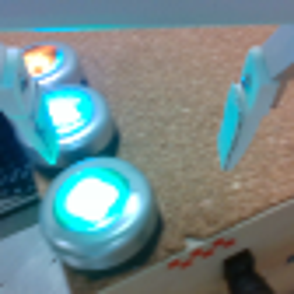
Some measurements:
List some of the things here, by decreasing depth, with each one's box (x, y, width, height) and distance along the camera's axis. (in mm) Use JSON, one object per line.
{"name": "silver round push light", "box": [24, 42, 64, 46], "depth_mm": 302}
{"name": "black plastic part", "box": [224, 248, 49, 46], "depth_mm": 269}
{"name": "silver round push light", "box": [32, 84, 84, 84], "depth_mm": 253}
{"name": "silver round push light", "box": [42, 158, 116, 112], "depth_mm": 206}

